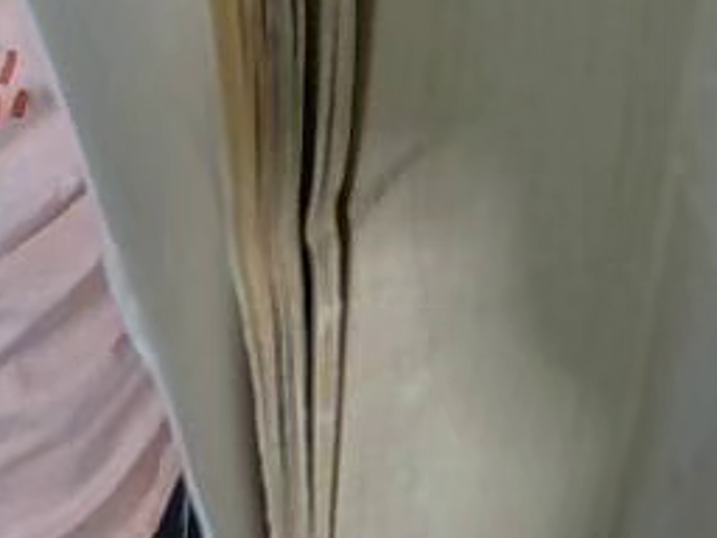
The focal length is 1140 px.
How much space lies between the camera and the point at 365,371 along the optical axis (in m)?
0.062

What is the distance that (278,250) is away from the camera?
0.063 meters

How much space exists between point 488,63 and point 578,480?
0.077 feet

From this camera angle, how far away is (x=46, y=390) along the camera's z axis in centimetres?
32.7

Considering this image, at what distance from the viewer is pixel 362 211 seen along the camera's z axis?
0.062m

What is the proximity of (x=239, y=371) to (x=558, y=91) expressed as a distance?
0.024 metres

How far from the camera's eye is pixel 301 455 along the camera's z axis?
0.205 ft

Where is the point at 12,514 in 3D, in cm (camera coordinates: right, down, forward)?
(-10.8, 7.7, 34.4)

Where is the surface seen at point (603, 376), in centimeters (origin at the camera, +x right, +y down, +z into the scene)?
(1.3, 0.6, 6.4)

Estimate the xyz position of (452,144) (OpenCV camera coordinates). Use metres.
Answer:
(0.005, -0.007, 0.062)

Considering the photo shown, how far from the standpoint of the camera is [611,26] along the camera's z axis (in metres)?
0.062

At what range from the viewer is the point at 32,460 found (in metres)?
0.336

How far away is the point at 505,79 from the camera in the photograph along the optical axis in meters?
0.062

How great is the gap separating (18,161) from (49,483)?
0.103 m

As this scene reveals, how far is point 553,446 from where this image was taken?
6.4cm
